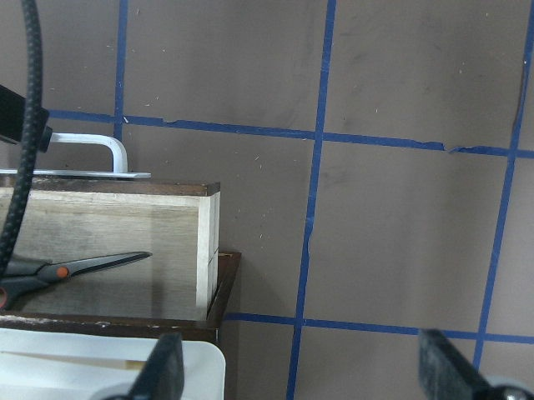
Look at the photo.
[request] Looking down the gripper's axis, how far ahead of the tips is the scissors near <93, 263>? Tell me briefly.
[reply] The scissors near <93, 263>: 19.7 cm.
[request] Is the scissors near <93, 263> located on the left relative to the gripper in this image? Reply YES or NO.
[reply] YES
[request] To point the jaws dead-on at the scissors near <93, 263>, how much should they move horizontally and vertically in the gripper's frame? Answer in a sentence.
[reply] It's 17.7 cm to the left and 2.1 cm down in the gripper's frame.
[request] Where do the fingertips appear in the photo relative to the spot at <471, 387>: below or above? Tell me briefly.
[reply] The fingertips appear above the spot at <471, 387> in the photo.
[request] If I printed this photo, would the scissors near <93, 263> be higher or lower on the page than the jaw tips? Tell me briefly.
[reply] The scissors near <93, 263> is higher in the photo.
